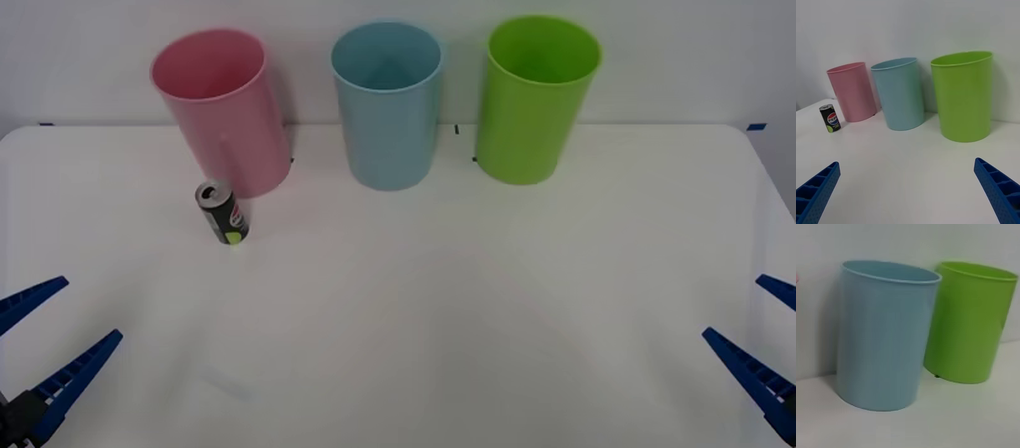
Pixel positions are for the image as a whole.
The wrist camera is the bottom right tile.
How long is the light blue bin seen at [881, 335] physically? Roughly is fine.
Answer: 27 centimeters.
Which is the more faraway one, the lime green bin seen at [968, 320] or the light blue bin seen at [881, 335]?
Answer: The lime green bin.
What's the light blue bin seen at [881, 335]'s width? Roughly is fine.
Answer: 15 centimeters.
